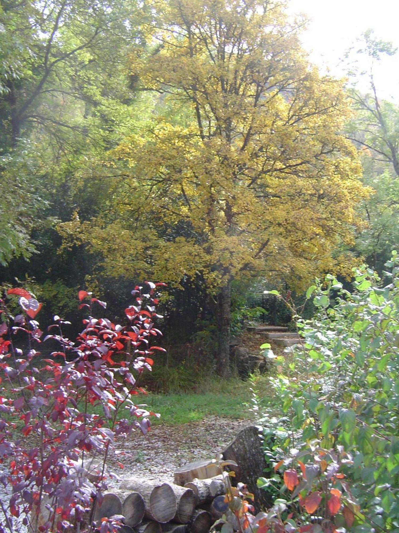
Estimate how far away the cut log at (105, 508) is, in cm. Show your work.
Edge pixels: (108, 492), (108, 518)
Actual size: about 18.0 cm
Size in pixels = 518 - 492 = 26 px
Focal length: about 530 px
Distance from the camera = focal length * actual size / size in pixels = 530 * 18.0 / 26 = 366.9 cm
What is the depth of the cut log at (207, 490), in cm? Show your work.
Edge pixels: (184, 486), (225, 492)
Actual size: about 33.6 cm
Size in pixels = sqrt((225 - 184)^2 + (492 - 486)^2) = 41 px
Distance from the camera = focal length * actual size / size in pixels = 530 * 33.6 / 41 = 434.3 cm
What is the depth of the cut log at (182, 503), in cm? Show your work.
Edge pixels: (180, 486), (185, 524)
Actual size: about 29.4 cm
Size in pixels = sqrt((185 - 180)^2 + (524 - 486)^2) = 38 px
Distance from the camera = focal length * actual size / size in pixels = 530 * 29.4 / 38 = 410.1 cm
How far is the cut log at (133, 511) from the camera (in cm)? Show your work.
Edge pixels: (133, 491), (133, 527)
Actual size: about 25.8 cm
Size in pixels = 527 - 491 = 36 px
Distance from the camera = focal length * actual size / size in pixels = 530 * 25.8 / 36 = 379.8 cm
